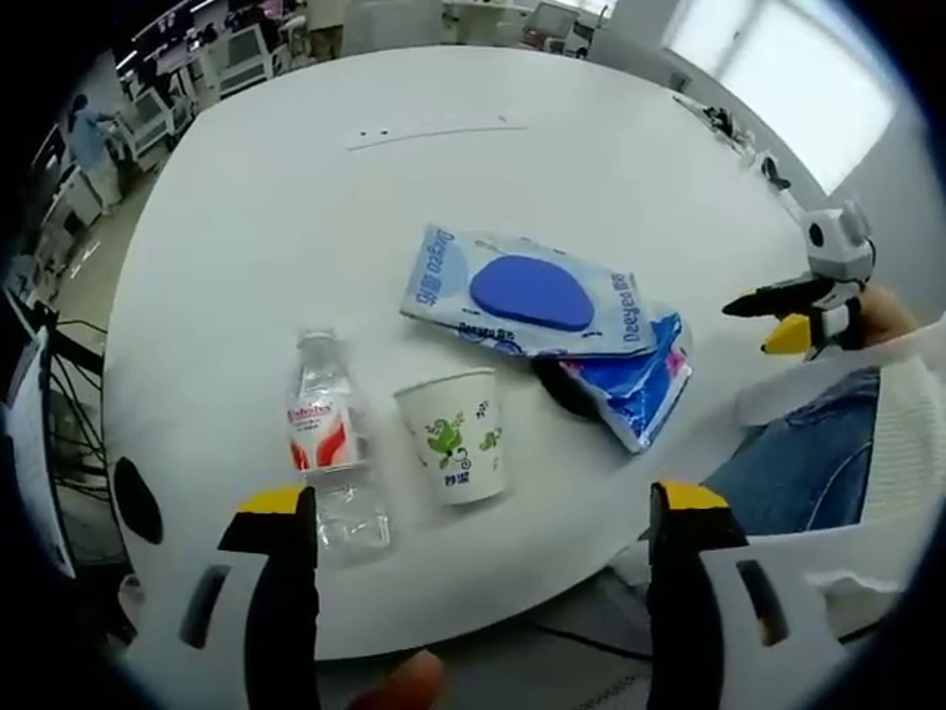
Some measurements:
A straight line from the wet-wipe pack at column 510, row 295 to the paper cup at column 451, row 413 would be 11.9 centimetres long.
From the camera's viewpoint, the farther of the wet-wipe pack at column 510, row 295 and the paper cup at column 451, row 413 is the wet-wipe pack.
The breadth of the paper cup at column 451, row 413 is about 5.5 centimetres.
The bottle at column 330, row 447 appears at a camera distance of 17.0 centimetres.
